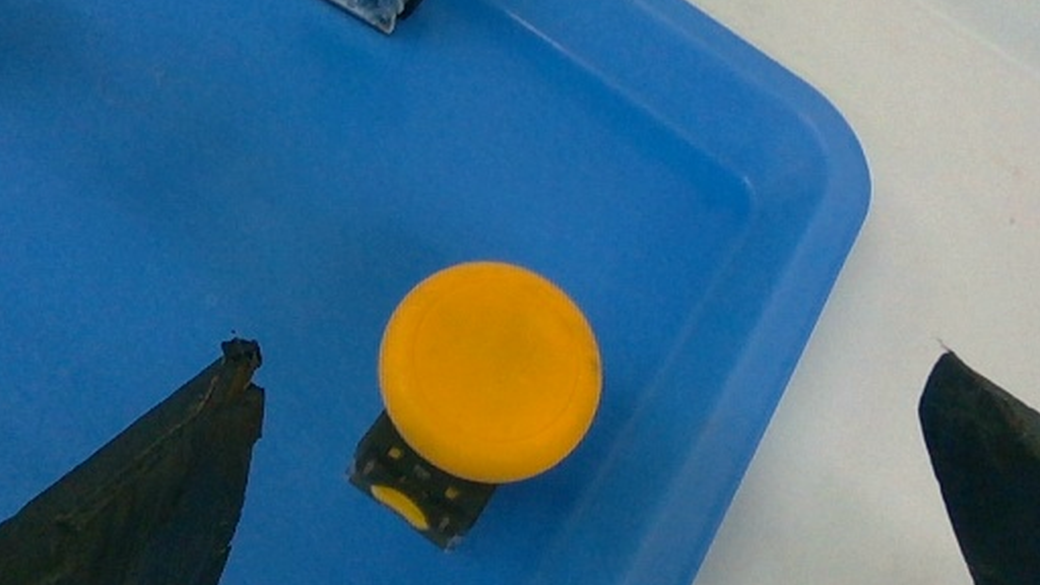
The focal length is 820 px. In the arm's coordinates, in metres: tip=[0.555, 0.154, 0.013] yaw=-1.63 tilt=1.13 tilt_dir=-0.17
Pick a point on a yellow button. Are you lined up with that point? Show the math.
Yellow button: at (486, 386)
Spot straight below the gripper: (520, 461)
Gap right in the picture ≈ -0.006 m
Gap up in the picture ≈ 0.012 m
Picture right, in the arm's axes = (cos(yaw), sin(yaw)) = (cos(-1.63), sin(-1.63)) = (-0.059, -0.998)
Picture up, in the arm's axes = (-sin(yaw), cos(yaw)) = (0.998, -0.059)
Move = gap right * picture right + gap up * picture up = -0.006 * (-0.059, -0.998) + 0.012 * (0.998, -0.059) = (0.012, 0.005) m
Target = tip + move = (0.555, 0.154) + (0.012, 0.005) = (0.567, 0.159) m
Length of the move = sqrt(0.012^2 + 0.005^2) = 0.013 m
Lined up (within 0.02 m)? 0.013 < 0.02, so yes
